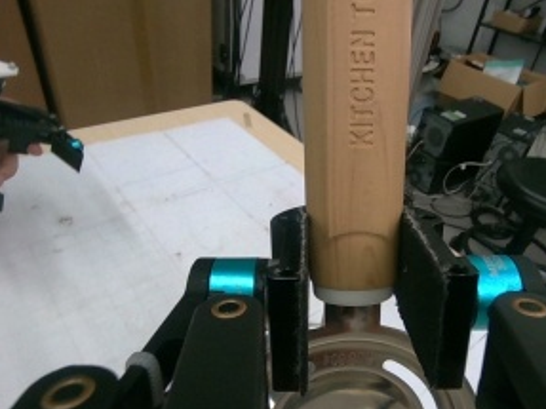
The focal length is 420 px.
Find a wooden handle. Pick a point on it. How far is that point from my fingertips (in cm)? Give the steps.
Where the fingertips would meet: pixel (342, 250), depth ≈ 11.2 cm
Wooden handle: pixel (356, 33), depth ≈ 8.5 cm
Ahead = object depth − fingertip depth = 8.5 − 11.2 = -2.7 cm
Right of the fingertips ≈ 0.1 cm
Down from the fingertips ≈ -4.6 cm
Straight-line distance = √(ahead² + right² + down²) = √((-2.7)² + 0.1² + (-4.6)²) = 5.3 cm
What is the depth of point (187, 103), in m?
2.138
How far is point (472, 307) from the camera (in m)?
0.074
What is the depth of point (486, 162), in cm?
176.9
